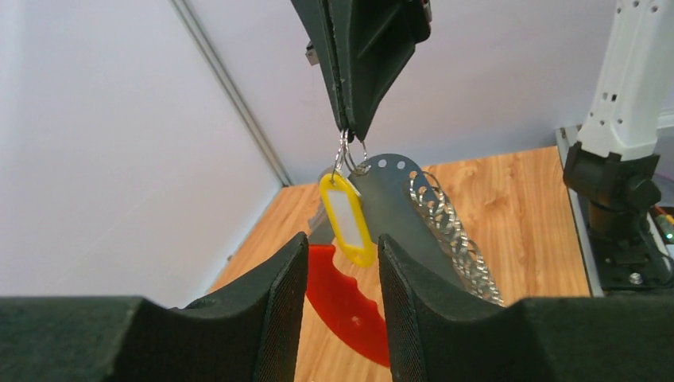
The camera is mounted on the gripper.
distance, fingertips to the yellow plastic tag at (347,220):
0.018 meters
